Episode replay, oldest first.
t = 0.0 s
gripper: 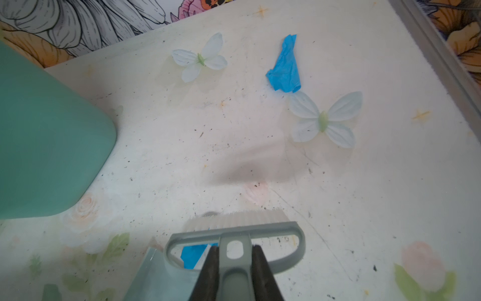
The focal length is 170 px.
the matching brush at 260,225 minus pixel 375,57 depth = -0.152 m
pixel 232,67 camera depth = 0.301 m
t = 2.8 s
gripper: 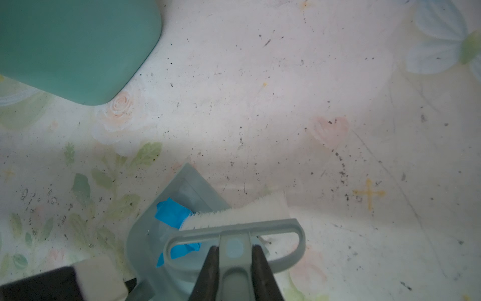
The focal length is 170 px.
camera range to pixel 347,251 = 0.156 m
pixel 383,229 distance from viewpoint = 0.151 m
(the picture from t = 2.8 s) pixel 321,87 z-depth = 0.181 m
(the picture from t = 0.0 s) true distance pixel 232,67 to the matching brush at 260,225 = 0.273 m
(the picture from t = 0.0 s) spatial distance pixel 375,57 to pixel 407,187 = 0.187 m
